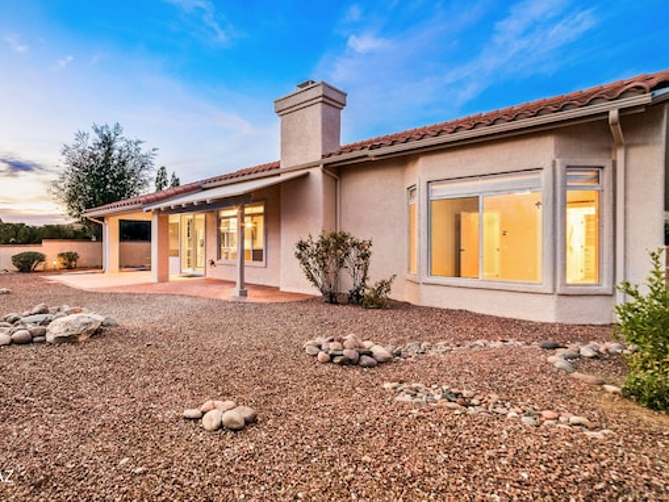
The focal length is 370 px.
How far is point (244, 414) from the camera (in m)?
3.961
